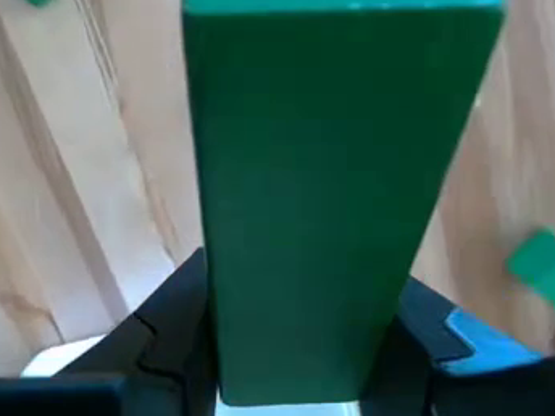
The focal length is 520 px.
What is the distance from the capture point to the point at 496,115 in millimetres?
290

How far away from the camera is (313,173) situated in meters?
0.058

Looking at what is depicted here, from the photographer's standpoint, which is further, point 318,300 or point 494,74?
point 494,74

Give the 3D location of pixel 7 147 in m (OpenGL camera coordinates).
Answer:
(-0.145, 0.032, -0.267)

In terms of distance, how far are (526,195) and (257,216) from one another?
0.934 ft

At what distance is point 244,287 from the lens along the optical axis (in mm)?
72

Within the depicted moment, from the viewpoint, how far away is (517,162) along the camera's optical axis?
301mm

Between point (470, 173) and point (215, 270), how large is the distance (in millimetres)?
260

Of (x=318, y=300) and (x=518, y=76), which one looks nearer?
(x=318, y=300)

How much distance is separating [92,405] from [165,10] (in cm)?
24.8

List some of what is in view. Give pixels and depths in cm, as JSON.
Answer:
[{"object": "green bar", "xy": [331, 147], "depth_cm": 5.6}]

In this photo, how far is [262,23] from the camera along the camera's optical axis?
4.5 cm

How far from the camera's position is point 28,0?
0.243 metres

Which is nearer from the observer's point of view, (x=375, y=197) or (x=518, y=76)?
(x=375, y=197)

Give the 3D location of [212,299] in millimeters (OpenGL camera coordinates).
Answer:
(-9, -13, -74)

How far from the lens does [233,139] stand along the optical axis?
5.4 centimetres

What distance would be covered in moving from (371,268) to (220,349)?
0.091 feet

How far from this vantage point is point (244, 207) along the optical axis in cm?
6.1
